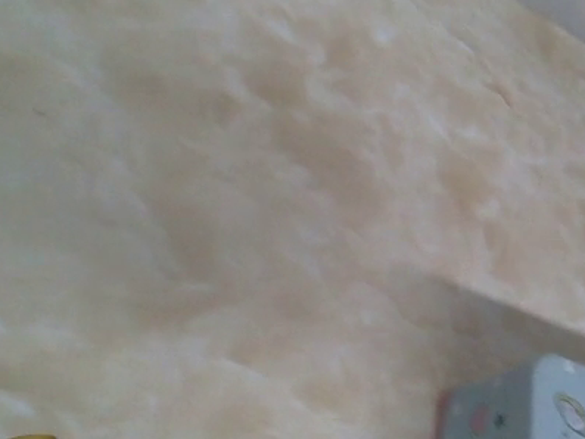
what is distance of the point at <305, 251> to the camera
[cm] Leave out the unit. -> 30.4
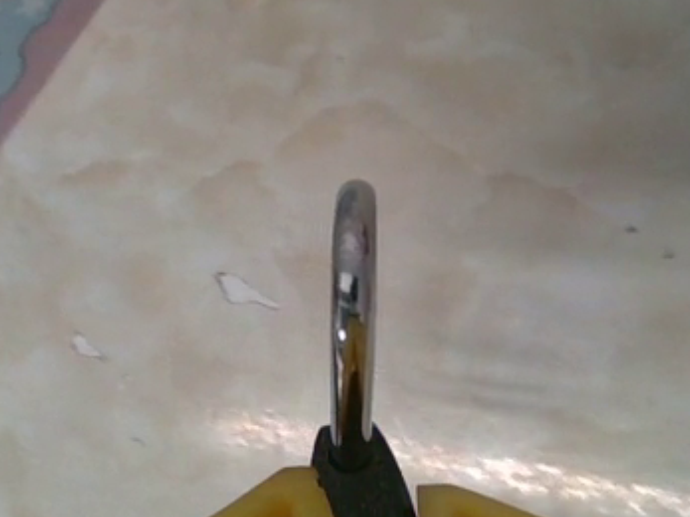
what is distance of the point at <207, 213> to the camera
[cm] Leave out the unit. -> 18.4
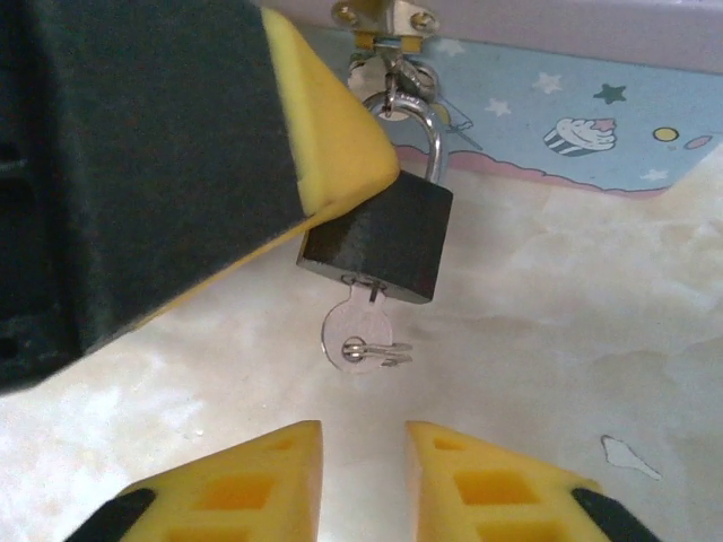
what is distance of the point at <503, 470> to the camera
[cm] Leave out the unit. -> 7.1
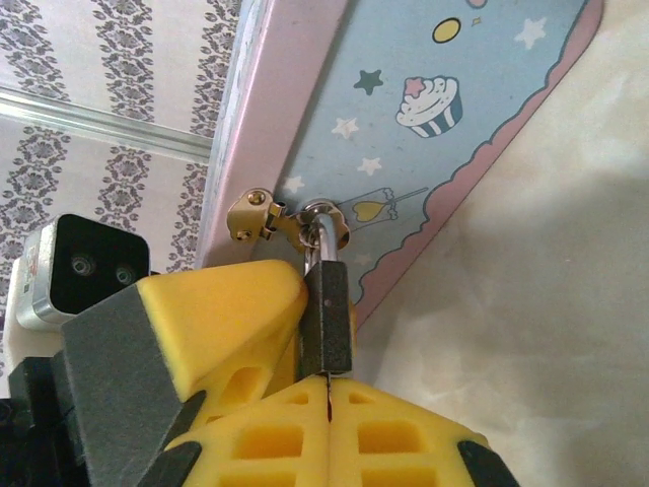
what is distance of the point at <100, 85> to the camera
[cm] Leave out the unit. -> 63.9
